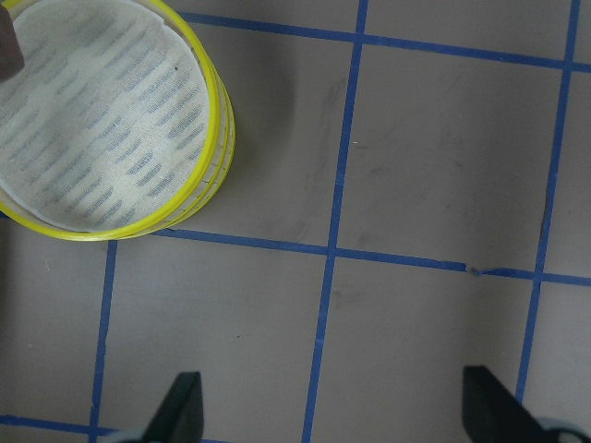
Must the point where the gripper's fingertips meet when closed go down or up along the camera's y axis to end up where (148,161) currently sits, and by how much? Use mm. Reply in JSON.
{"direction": "up", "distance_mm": 111}

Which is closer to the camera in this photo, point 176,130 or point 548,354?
point 176,130

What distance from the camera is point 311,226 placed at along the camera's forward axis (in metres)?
0.478

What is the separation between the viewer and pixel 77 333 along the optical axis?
0.480m

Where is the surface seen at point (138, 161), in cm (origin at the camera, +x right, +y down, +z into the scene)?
(-14.7, -5.2, 38.6)

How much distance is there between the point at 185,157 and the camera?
15.17 inches

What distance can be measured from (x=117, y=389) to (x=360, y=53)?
0.466 metres

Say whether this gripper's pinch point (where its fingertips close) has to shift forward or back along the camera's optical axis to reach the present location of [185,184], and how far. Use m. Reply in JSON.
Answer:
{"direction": "forward", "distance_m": 0.191}

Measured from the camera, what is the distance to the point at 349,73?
470 millimetres

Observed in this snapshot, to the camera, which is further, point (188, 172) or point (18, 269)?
point (18, 269)

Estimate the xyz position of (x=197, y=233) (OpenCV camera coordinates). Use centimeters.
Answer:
(-11.6, 1.7, 47.6)

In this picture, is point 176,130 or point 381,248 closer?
point 176,130

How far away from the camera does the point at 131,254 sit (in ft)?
1.564

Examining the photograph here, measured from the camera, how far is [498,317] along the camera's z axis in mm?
485

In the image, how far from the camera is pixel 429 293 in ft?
1.583

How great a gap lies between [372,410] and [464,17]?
452mm

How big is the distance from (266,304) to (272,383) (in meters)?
0.092

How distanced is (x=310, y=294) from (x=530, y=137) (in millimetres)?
302

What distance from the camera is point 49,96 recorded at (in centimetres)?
38.3

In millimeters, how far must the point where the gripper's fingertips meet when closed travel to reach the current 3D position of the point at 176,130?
292

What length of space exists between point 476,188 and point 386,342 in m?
0.201

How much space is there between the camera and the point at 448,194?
0.477 meters

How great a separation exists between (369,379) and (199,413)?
383 millimetres

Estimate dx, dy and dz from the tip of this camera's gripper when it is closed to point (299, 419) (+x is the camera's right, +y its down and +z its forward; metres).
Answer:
(-0.012, 0.170, 0.329)

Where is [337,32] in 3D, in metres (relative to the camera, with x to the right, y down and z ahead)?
(0.040, -0.204, 0.468)
